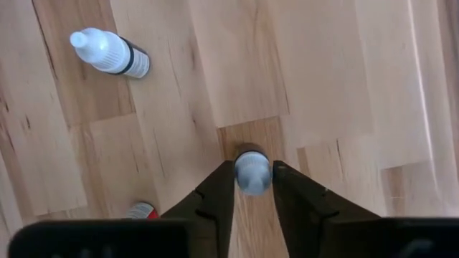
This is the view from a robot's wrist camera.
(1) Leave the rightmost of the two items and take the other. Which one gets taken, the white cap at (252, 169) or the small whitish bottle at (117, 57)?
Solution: the small whitish bottle
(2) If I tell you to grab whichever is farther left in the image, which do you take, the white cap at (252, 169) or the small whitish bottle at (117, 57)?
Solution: the small whitish bottle
